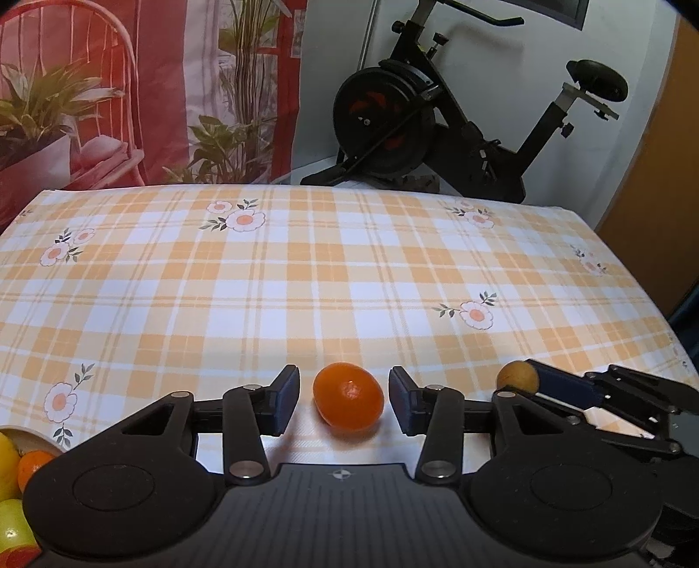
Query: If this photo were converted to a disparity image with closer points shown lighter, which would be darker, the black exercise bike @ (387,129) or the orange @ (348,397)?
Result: the black exercise bike
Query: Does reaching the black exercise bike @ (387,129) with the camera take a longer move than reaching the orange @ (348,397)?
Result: yes
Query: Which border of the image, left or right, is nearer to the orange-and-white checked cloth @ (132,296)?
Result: left
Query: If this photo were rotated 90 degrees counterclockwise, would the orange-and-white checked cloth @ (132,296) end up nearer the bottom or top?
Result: bottom
